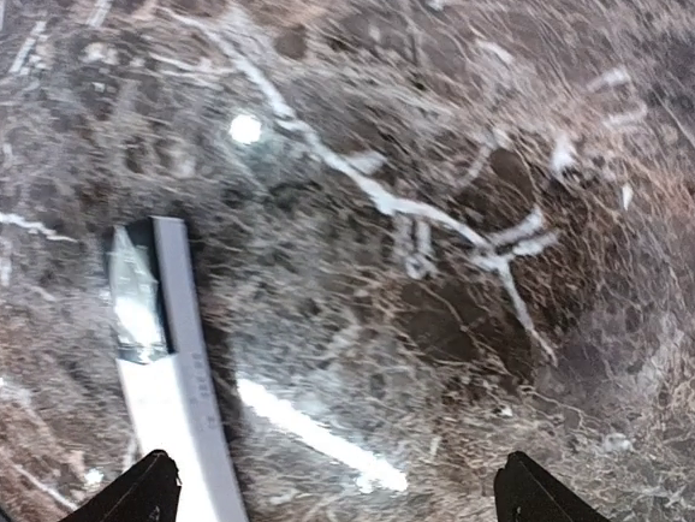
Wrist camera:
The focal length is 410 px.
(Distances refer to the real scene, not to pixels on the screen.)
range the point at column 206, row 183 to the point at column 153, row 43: 7.9 cm
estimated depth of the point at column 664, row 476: 13.3 cm
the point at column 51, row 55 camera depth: 17.3 cm
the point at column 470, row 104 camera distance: 14.2 cm
